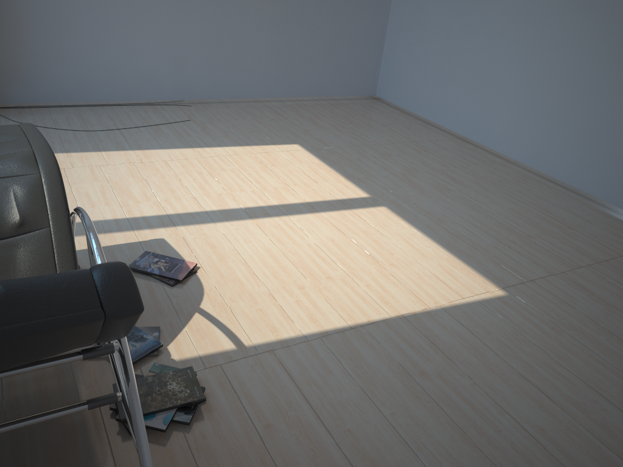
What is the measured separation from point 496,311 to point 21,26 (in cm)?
461

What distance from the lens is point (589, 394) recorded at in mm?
2424

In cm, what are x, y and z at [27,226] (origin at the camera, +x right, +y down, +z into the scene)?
(-112, -3, 212)

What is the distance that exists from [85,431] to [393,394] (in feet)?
3.96

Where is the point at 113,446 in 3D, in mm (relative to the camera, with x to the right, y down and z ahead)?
(-696, 750, 1898)

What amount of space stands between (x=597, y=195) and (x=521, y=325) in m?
2.31

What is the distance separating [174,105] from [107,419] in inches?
169

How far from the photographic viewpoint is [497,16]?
5192 mm

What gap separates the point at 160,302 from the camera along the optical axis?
2663 millimetres

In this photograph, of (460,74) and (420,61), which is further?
(420,61)

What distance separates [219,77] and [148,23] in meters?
0.92

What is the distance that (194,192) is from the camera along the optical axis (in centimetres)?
385

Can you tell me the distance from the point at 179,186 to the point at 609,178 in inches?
136

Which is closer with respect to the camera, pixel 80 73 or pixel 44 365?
pixel 44 365

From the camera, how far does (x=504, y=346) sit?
8.73ft

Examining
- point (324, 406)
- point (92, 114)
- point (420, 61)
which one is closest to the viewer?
point (324, 406)

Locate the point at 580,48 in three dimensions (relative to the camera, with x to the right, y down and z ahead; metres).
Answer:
(2.25, -1.54, 4.51)

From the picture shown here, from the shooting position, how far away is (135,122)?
5.07 meters

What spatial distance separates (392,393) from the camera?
229 centimetres

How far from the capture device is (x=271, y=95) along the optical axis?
6.29 meters

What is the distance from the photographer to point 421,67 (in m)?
6.20

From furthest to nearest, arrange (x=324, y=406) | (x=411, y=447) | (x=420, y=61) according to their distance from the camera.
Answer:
(x=420, y=61)
(x=324, y=406)
(x=411, y=447)

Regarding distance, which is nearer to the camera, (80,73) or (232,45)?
(80,73)
